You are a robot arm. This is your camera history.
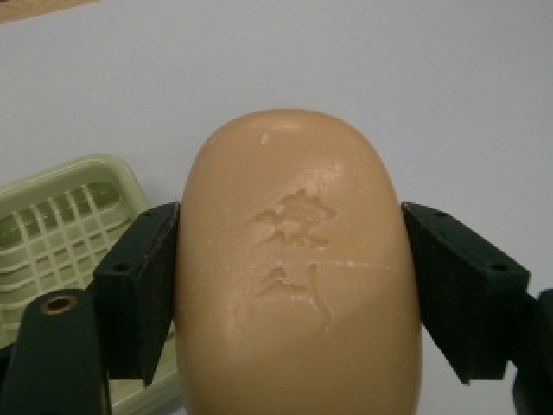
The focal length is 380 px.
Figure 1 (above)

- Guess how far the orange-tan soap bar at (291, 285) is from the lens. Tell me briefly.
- 2.9 inches, roughly.
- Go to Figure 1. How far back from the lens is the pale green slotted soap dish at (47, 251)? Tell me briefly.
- Approximately 6.9 inches.
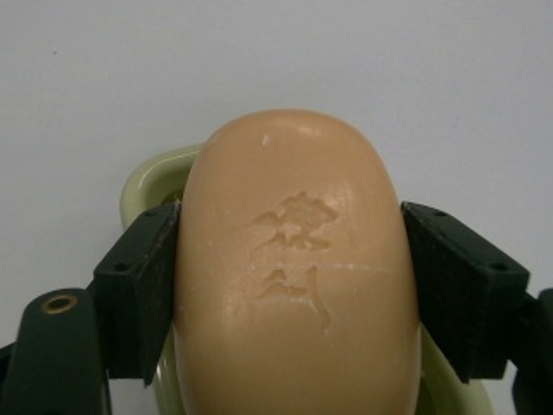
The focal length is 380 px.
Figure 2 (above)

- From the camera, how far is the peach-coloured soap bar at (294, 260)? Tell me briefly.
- 3.0 inches, roughly.
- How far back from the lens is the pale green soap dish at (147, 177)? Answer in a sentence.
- It's 5.0 inches away.
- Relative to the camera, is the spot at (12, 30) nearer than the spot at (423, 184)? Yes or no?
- no
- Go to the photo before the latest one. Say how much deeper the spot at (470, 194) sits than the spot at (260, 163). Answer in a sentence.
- That's about 6.1 inches.
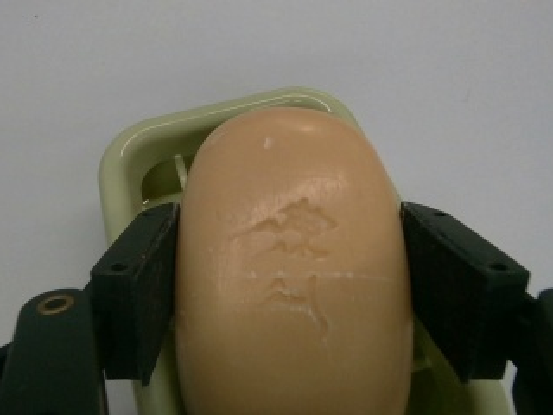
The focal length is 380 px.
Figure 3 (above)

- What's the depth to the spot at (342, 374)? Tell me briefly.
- Somewhere near 2.8 inches.
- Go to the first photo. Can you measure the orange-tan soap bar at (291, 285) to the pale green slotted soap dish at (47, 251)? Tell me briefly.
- Around 6.0 inches.
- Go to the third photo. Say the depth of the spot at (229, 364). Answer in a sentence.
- I'd estimate 2.8 inches.
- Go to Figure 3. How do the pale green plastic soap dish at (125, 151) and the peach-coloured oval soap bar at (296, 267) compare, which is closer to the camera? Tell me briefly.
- Looks like the peach-coloured oval soap bar.
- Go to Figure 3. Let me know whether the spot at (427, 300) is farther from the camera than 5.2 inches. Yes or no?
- no
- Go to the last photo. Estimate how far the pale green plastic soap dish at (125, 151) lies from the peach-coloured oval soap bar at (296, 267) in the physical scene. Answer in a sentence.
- I get 2.8 inches.
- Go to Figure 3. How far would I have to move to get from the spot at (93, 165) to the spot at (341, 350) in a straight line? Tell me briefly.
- Straight line: 4.8 inches.
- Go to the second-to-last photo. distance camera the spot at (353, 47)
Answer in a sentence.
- It's roughly 8.4 inches from the lens.
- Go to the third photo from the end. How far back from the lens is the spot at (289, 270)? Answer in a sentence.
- The depth is 3.0 inches.
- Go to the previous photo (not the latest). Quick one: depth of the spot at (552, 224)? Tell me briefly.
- About 6.7 inches.
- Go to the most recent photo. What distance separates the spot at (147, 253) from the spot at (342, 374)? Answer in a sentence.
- It's about 1.7 inches.
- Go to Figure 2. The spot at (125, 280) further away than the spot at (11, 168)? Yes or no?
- no
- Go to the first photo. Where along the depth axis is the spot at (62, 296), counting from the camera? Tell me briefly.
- 2.6 inches, roughly.
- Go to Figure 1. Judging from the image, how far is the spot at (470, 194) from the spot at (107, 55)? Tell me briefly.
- Straight line: 10.8 inches.
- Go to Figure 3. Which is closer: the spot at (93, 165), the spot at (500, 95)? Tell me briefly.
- Closer: the spot at (93, 165)
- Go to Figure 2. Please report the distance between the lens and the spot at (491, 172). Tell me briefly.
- 7.1 inches or so.
